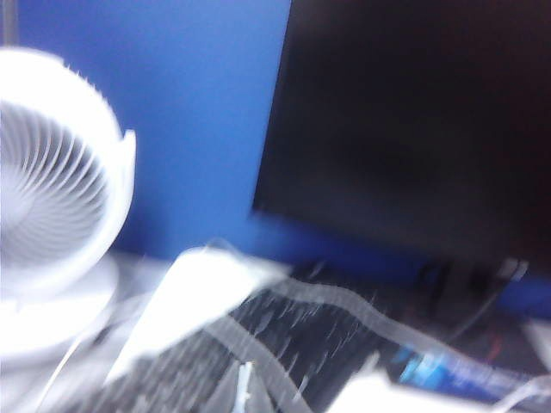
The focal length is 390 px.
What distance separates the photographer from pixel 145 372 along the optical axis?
346mm

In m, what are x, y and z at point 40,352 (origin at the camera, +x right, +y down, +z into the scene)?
(-0.233, 0.139, 0.377)

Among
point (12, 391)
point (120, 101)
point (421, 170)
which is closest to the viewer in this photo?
point (12, 391)

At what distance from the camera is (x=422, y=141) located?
400 millimetres

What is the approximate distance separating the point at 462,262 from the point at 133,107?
44.0cm

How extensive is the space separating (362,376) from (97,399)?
269mm

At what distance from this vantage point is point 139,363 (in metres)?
0.354

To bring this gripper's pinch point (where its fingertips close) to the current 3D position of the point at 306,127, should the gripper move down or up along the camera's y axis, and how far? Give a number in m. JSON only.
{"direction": "up", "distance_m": 0.120}

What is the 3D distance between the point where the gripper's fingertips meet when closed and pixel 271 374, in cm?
30.5

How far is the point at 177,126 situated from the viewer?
50.0 centimetres

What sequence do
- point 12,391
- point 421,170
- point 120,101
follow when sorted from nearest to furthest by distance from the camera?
point 12,391, point 421,170, point 120,101

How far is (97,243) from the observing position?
400 mm

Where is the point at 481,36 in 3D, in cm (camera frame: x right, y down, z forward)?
(18.3, -15.7, 36.0)

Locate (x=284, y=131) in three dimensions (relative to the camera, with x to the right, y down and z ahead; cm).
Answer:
(0.2, -7.9, 40.5)

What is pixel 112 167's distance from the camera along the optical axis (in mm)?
378

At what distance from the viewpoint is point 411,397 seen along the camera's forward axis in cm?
42.4

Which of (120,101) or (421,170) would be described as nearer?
(421,170)

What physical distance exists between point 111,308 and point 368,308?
1.027 ft

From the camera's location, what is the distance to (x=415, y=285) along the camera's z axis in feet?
1.903

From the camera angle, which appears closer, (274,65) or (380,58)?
(380,58)

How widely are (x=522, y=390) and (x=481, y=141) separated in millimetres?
295

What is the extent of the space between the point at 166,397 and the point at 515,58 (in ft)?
1.432

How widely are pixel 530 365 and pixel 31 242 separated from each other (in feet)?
1.960

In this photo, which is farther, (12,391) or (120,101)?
(120,101)

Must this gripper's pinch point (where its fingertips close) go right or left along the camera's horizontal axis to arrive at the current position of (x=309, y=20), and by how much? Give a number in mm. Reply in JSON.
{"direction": "right", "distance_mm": 34}

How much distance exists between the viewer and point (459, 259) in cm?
45.2

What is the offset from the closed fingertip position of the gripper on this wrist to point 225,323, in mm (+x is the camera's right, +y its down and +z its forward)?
(-52, 87, 325)
